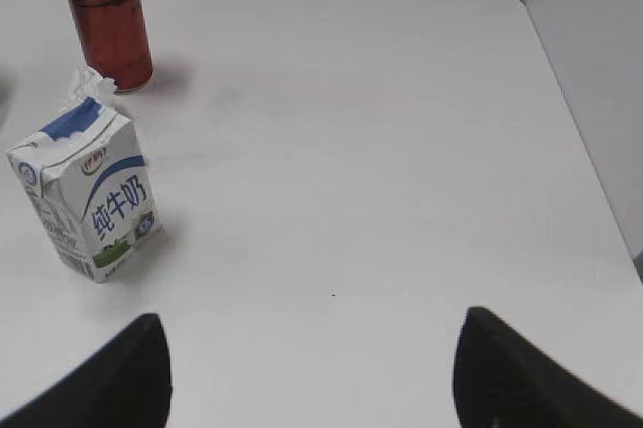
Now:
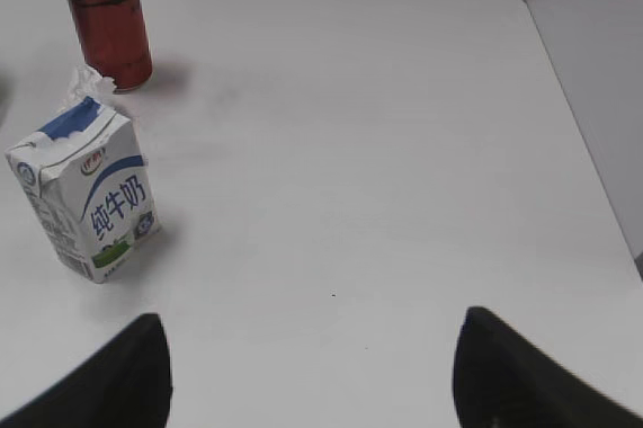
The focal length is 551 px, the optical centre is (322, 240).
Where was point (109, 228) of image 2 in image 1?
[110, 227]
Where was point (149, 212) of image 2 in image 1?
[149, 212]
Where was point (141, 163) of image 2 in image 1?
[142, 164]
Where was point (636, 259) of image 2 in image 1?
[635, 260]
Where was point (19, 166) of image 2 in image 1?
[21, 166]
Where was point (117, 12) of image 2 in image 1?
[118, 13]
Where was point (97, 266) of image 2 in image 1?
[98, 266]
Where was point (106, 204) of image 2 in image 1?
[107, 204]
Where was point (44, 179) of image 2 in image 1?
[45, 179]
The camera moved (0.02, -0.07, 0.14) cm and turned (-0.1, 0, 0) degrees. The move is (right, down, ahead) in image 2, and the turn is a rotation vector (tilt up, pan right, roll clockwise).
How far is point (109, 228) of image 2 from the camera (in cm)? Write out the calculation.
Match in image 1: (110, 227)
Lens distortion: small
Corrected for the turn = (110, 227) rotated by (0.1, 0, 0) degrees = (110, 226)
Parallax in y = 226 - 228 = -2 px, too small to triangulate
Depth by eye ≈ 37.7 cm
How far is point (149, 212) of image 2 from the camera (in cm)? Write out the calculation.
Match in image 1: (149, 212)
Lens distortion: small
Corrected for the turn = (149, 212) rotated by (0.1, 0, 0) degrees = (149, 211)
Parallax in y = 211 - 212 = -1 px, too small to triangulate
Depth by eye ≈ 40.7 cm
